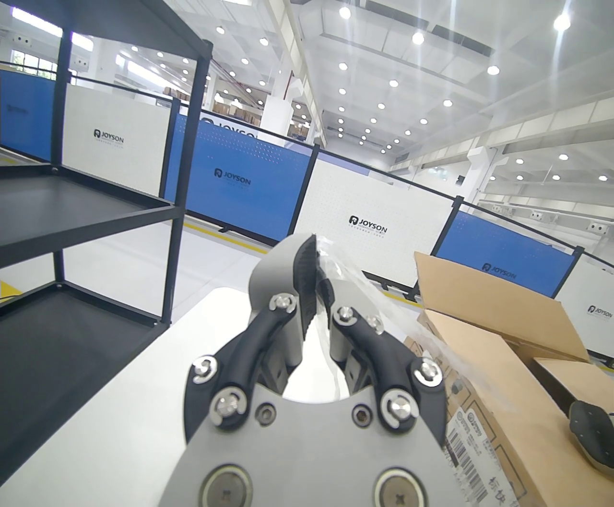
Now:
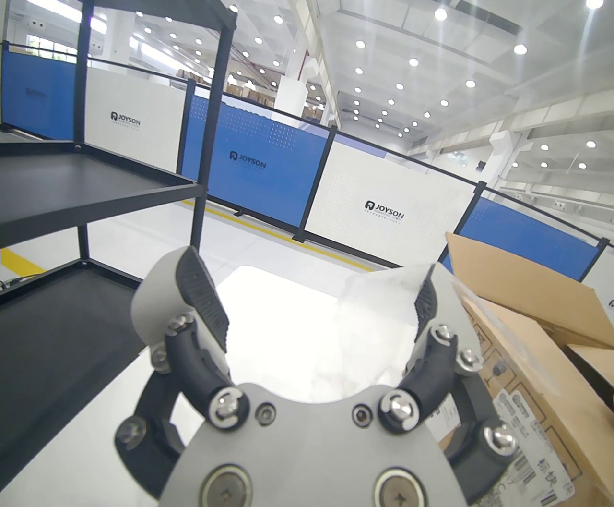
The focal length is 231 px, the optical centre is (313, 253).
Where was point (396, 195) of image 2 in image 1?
[379, 210]
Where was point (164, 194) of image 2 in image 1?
[140, 217]
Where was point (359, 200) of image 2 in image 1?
[343, 216]
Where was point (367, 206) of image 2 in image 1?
[351, 221]
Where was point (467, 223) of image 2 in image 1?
[447, 237]
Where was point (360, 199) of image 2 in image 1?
[344, 214]
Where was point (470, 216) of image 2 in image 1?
[449, 230]
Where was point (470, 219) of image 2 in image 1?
[450, 232]
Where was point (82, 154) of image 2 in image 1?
[59, 176]
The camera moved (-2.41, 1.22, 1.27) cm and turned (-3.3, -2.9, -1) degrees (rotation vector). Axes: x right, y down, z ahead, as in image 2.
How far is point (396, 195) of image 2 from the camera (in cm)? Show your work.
Same point in image 1: (379, 210)
Lens distortion: small
With the camera's turn undone = (379, 210) rotated by (3.3, 2.9, 1) degrees = (394, 197)
Shift in x = 394 - 396 = -2 px, too small to triangulate
Depth ≈ 223.3 cm
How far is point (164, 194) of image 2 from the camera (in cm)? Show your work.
Same point in image 1: (140, 217)
Lens distortion: too large to triangulate
Depth ≈ 42.5 cm
